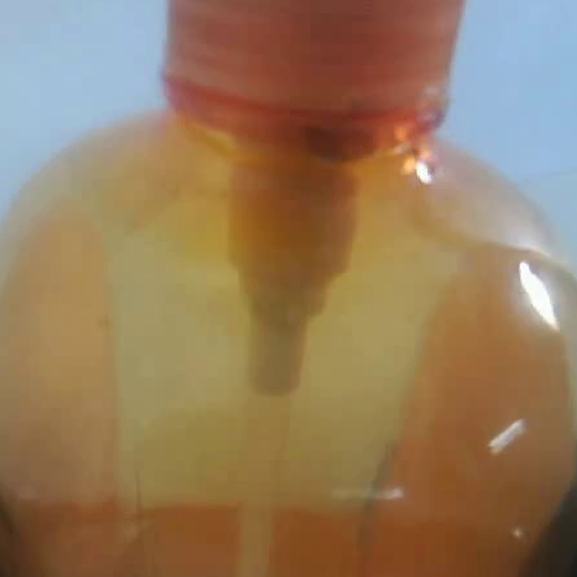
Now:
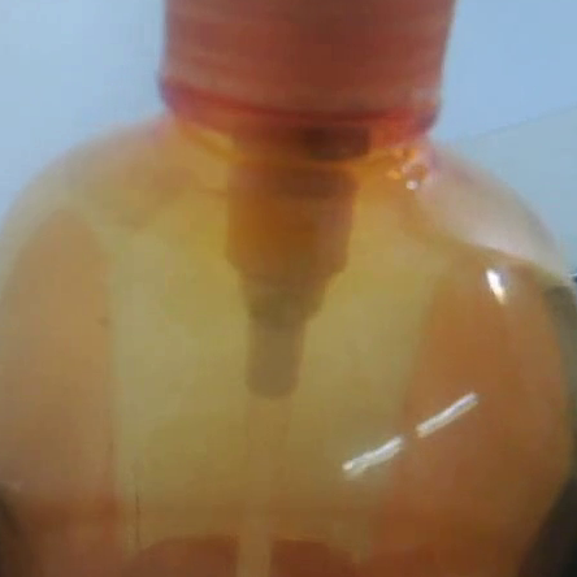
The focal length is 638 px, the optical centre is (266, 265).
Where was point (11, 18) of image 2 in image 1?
[25, 115]
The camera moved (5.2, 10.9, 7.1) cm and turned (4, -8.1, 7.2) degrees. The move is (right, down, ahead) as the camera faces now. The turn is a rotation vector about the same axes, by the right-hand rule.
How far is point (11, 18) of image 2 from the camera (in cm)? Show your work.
Same point in image 1: (25, 115)
Lens distortion: small
With the camera's turn undone = (25, 115) rotated by (-4, 8.1, -7.2) degrees = (112, 191)
Disparity in y = 191 - 18 = 173 px
Pixels from centre = 191 - 265 = -74 px
Depth = (focal length · move down - pixels from centre · move ahead) / disparity = (638 · 10.9 - (-74) · 7.1) / 173 = (6954.2 - (-525.4)) / 173 = 7479.6 / 173 = 43.2 cm
